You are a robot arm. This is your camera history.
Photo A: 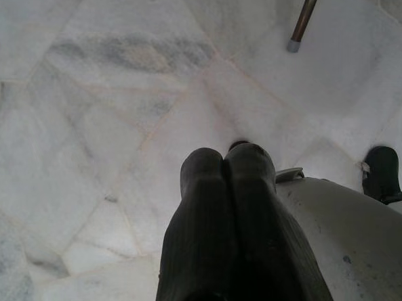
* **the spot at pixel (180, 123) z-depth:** 24.4 in
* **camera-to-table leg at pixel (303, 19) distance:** 21.6 in
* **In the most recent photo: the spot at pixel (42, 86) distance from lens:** 25.7 in
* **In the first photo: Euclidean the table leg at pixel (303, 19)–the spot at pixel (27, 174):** 28.2 in
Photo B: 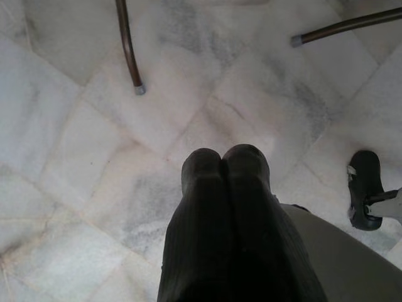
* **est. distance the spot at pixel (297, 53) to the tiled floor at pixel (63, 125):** 23.7 in
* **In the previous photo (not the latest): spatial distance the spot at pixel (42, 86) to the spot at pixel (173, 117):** 12.7 in
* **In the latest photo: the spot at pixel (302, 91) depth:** 24.4 in
